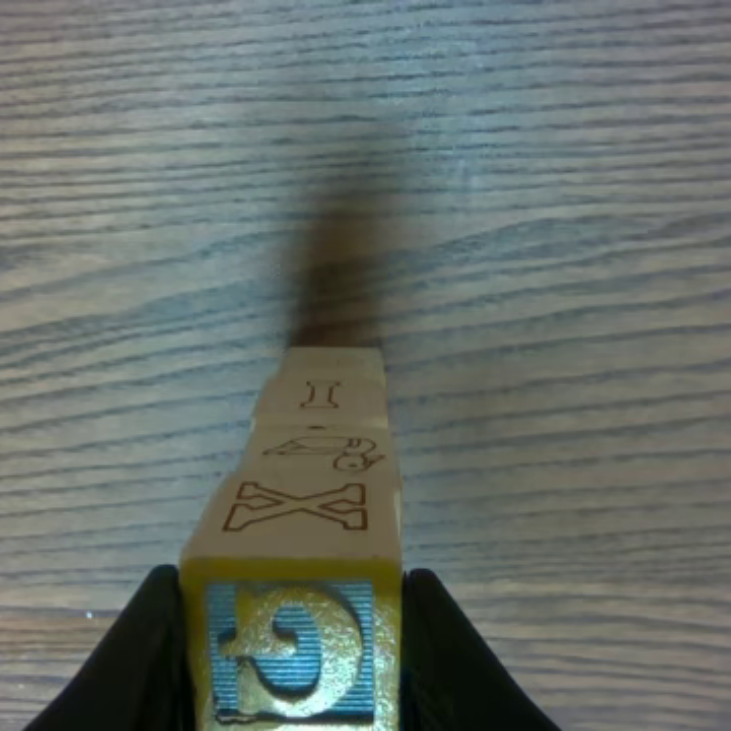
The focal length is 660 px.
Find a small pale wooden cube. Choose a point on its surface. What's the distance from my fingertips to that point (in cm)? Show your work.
Where the fingertips would meet: pixel (315, 604), depth ≈ 9.5 cm
Small pale wooden cube: pixel (289, 575), depth ≈ 8.6 cm
Ahead = object depth - fingertip depth = 8.6 - 9.5 = -0.9 cm
Right of the fingertips ≈ -0.3 cm
Down from the fingertips ≈ -0.7 cm
Total distance = √(ahead² + right² + down²) = √((-0.9)² + (-0.3)² + (-0.7)²) = 1.2 cm
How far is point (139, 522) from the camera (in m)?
0.223
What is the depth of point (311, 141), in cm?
18.6
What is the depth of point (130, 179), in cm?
19.2
